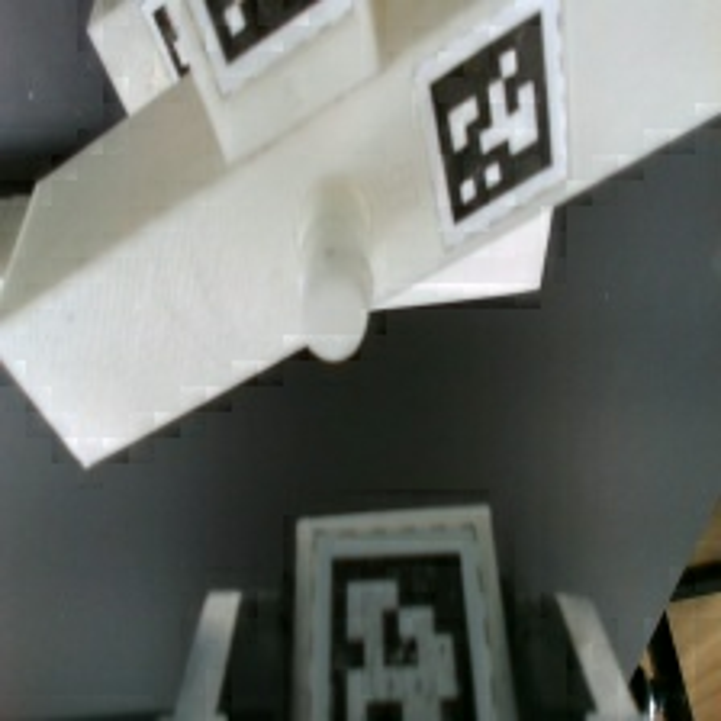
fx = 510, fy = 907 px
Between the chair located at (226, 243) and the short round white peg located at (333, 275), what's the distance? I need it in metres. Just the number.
0.026

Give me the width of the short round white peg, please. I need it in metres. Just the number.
0.011

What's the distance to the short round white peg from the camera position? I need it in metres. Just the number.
0.089

